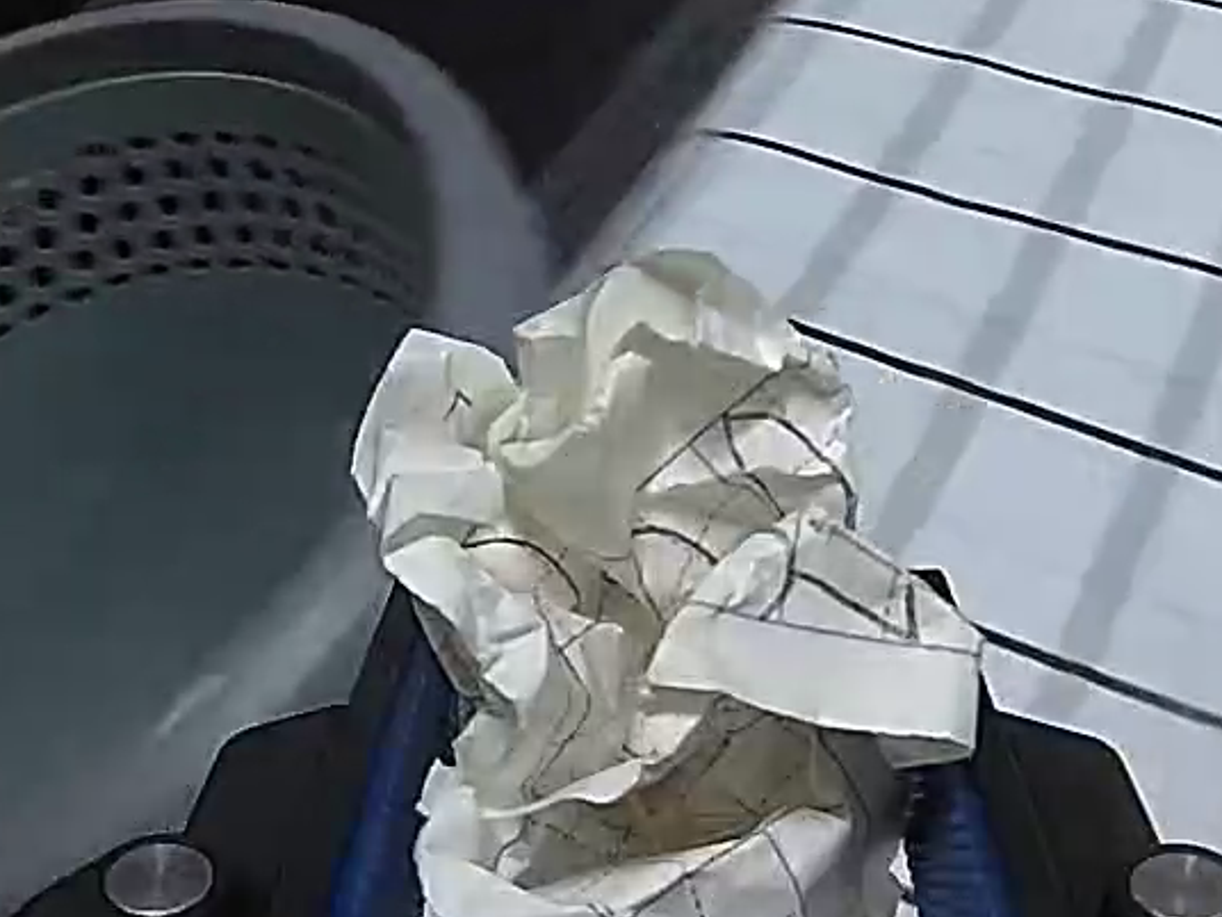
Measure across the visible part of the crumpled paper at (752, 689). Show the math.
Physical size ≈ 3.8 cm
Edge pixels: (455, 741), (981, 650)
Size in pixels = √((981 − 455)² + (741 − 650)²) = 534 px
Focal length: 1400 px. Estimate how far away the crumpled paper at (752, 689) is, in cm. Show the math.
Distance = focal length × physical size / size in pixels = 1400 × 3.8 / 534 = 10.0 cm
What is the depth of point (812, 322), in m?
0.278
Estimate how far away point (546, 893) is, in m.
0.093
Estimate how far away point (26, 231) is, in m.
0.398
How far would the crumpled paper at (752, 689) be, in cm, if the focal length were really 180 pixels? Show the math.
Distance = focal length × physical size / size in pixels = 180 × 3.8 / 534 = 1.3 cm
